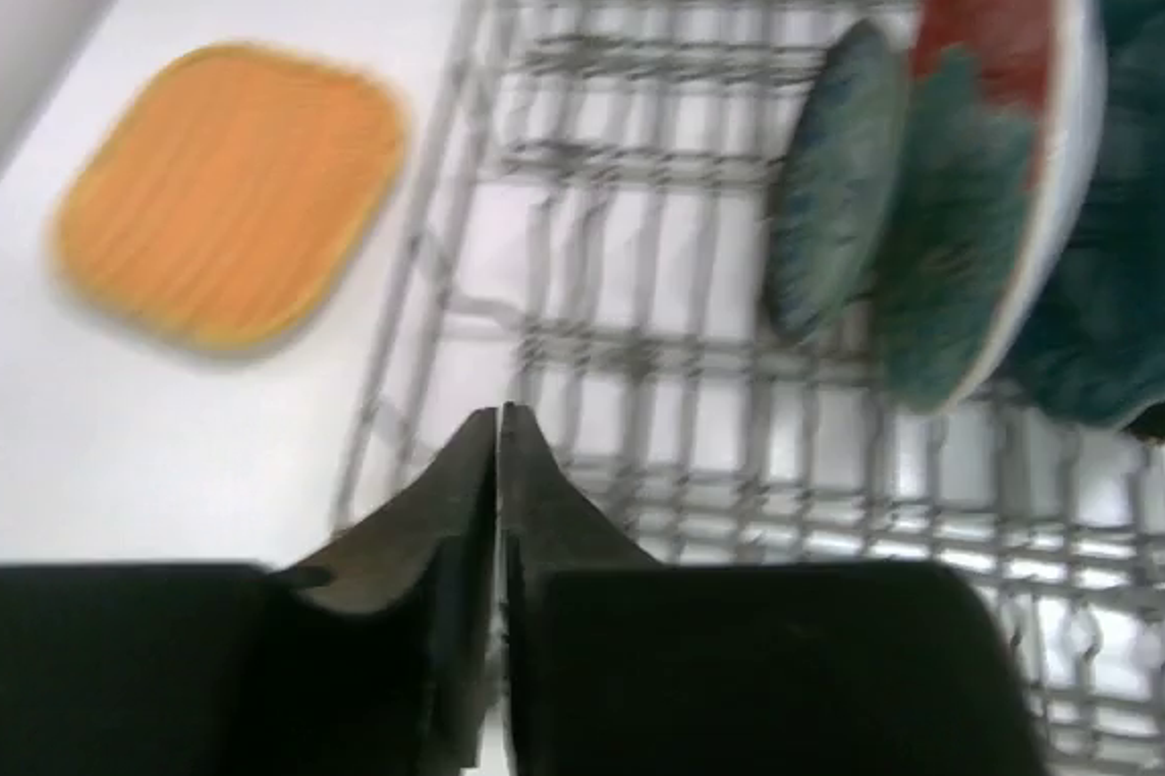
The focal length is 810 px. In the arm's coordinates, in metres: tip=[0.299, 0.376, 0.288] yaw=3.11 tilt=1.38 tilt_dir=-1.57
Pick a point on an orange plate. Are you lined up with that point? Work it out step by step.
Orange plate: pixel (220, 210)
Spot straight below the gripper: (614, 631)
Error right in the picture ≈ -0.229 m
Error up in the picture ≈ 0.252 m
Picture right, in the arm's axes = (cos(yaw), sin(yaw)) = (cos(3.11), sin(3.11)) = (-1.000, 0.032)
Picture up, in the arm's axes = (-sin(yaw), cos(yaw)) = (-0.032, -1.000)
Move = error right * picture right + error up * picture up = -0.229 * (-1.000, 0.032) + 0.252 * (-0.032, -1.000) = (0.221, -0.259) m
Target = tip + move = (0.299, 0.376) + (0.221, -0.259) = (0.520, 0.117) m
Distance to move = sqrt(0.221^2 + (-0.259)^2) = 0.340 m
Lined up (within 0.02 m)? 0.340 >= 0.02, so no
